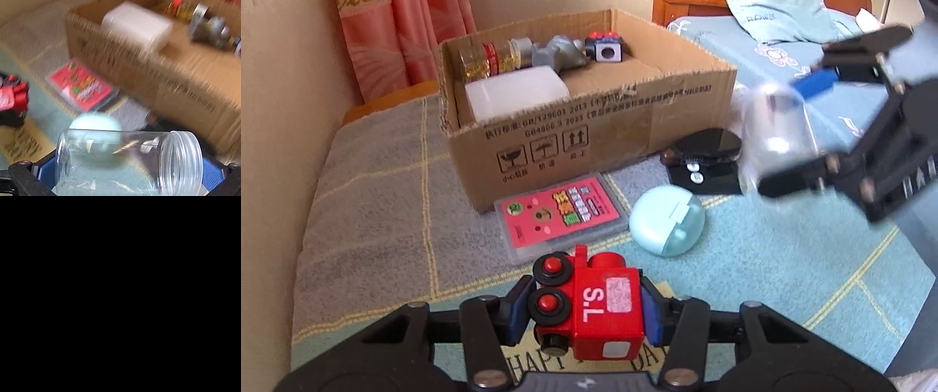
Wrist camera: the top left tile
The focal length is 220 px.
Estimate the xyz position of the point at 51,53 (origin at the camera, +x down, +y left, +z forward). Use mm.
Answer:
(-68, 106, 325)

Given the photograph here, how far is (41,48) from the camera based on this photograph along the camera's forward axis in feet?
1.09

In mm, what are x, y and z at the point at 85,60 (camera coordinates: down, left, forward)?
(-50, 47, 291)

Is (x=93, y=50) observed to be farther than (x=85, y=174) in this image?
Yes

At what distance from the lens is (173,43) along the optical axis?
0.33m

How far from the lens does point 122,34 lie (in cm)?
28.1

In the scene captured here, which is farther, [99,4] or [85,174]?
[99,4]

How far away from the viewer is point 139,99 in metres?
0.26

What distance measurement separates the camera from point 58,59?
0.32 metres

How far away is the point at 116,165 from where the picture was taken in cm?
11.5

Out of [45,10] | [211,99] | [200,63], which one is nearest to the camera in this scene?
[211,99]

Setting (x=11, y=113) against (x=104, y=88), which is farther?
(x=104, y=88)

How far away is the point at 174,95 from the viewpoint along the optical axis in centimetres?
21.8

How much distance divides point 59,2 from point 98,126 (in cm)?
33.1

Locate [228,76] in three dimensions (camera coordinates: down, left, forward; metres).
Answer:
(-0.032, -0.159, 0.295)

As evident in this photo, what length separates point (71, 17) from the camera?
10.00 inches

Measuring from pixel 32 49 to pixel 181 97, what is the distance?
24.7 centimetres

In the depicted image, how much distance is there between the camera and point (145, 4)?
0.39m

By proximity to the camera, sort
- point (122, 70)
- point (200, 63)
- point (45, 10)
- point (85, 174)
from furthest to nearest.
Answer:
1. point (45, 10)
2. point (200, 63)
3. point (122, 70)
4. point (85, 174)

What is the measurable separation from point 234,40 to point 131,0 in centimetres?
20.0

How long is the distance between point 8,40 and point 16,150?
21.9 cm

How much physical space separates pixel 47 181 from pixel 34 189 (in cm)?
3.3

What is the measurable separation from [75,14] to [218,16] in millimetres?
258
